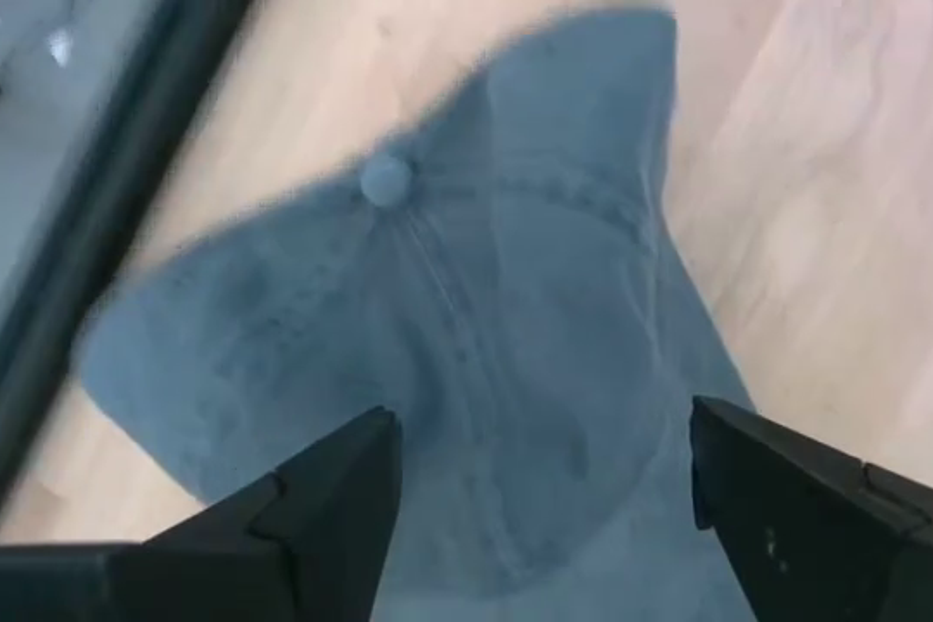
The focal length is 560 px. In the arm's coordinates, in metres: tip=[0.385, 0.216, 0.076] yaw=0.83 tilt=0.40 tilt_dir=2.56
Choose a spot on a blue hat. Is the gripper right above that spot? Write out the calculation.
Blue hat: at (451, 363)
Where the gripper would land: (539, 395)
Offset right in the picture ≈ -0.023 m
Offset up in the picture ≈ 0.009 m
Picture right, in the arm's axes = (cos(yaw), sin(yaw)) = (cos(0.83), sin(0.83)) = (0.675, 0.738)
Picture up, in the arm's axes = (-sin(yaw), cos(yaw)) = (-0.738, 0.675)
Move = offset right × picture right + offset up × picture up = -0.023 × (0.675, 0.738) + 0.009 × (-0.738, 0.675) = (-0.022, -0.011) m
Goal = tip + move = (0.385, 0.216) + (-0.022, -0.011) = (0.363, 0.205) m
Length of the move = √((-0.022)² + (-0.011)²) = 0.025 m
Lined up (within 0.02 m)? 0.025 ≥ 0.02, so no
